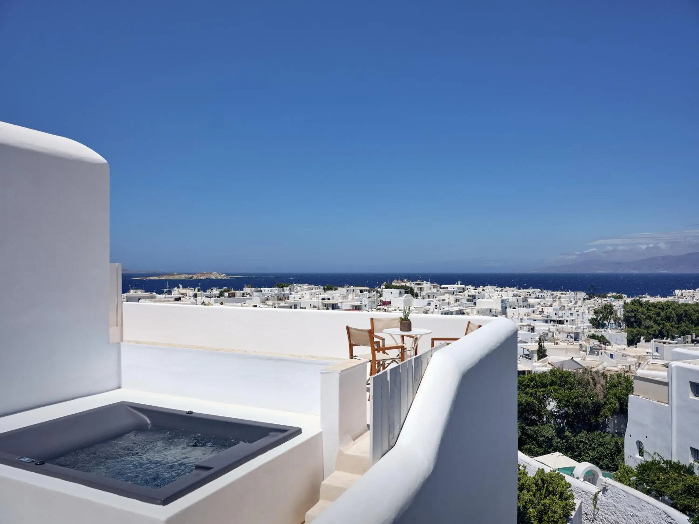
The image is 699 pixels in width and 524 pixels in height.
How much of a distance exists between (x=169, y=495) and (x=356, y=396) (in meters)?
1.57

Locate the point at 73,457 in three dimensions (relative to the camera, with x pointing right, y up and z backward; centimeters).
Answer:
(-236, -166, -386)

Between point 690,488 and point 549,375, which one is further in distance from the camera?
point 549,375

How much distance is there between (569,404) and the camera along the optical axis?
2720cm

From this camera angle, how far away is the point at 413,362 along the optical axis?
10.00 ft

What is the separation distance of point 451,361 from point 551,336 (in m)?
47.4

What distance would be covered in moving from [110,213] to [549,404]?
29088 millimetres

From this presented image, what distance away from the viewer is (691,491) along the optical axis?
534 inches

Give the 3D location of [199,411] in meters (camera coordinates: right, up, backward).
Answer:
(-1.46, -1.46, -4.41)

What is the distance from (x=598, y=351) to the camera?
39.1 m

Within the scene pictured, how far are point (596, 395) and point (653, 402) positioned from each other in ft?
27.6

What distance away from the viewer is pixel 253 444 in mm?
3236

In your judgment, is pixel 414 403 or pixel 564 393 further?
pixel 564 393

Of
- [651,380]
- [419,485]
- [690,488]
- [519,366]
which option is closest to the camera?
[419,485]

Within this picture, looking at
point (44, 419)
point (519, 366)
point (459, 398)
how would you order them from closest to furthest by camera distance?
point (459, 398) < point (44, 419) < point (519, 366)

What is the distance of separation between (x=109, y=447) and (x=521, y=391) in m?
28.5

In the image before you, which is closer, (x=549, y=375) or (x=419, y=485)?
(x=419, y=485)

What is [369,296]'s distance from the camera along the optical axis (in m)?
15.3

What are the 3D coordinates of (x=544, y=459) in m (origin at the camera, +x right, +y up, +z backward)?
(9.09, -9.24, -21.12)

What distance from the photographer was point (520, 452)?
22266 millimetres

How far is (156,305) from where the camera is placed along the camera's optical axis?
312 inches

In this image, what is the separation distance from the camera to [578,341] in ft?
154

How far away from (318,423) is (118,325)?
318cm
